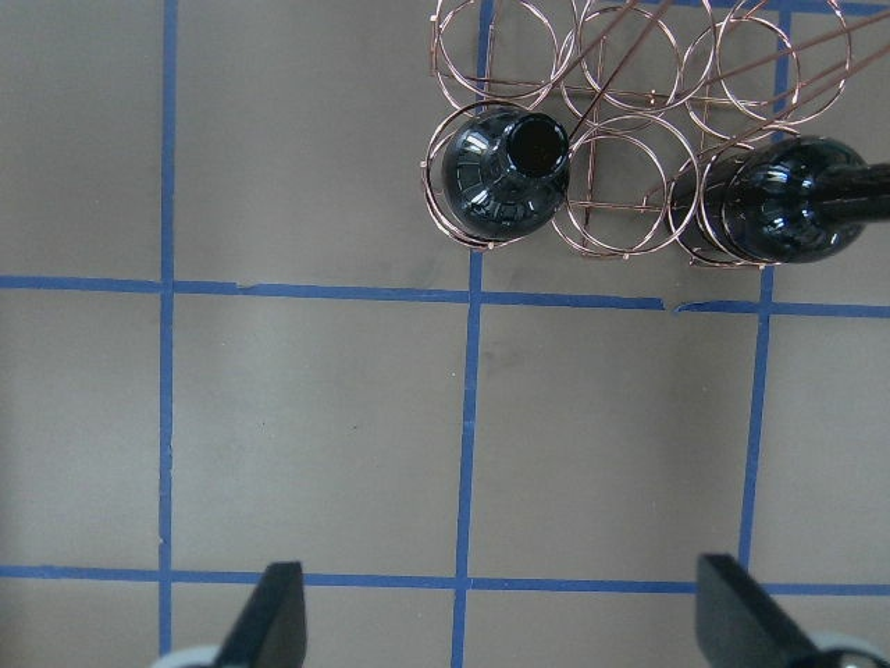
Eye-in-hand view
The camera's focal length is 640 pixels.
1. Please estimate the fingertips' distance from the bottle located at (505,163). Roughly is fine. Write numbers in words.
seventeen centimetres
